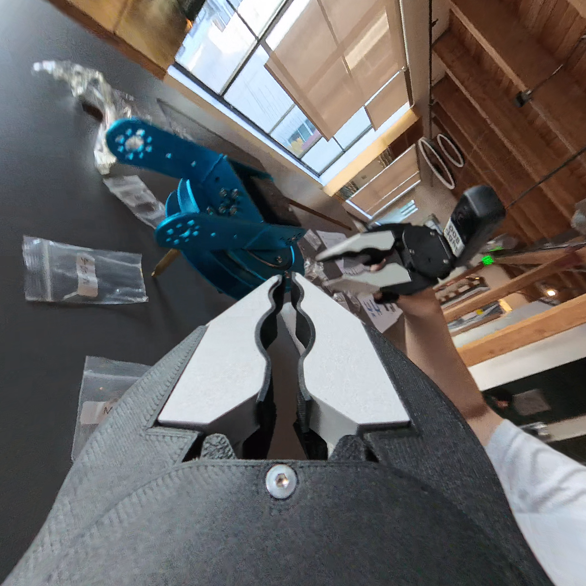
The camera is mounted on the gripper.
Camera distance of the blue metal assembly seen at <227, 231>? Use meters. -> Roughly 0.144 meters.
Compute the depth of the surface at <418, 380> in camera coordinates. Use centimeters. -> Depth: 7.5 centimeters.
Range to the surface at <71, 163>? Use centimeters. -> I'd estimate 20.3 centimeters.
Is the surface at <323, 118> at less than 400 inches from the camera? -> yes
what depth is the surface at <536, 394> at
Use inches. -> The depth is 165.3 inches.
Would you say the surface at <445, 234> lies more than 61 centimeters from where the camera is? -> no
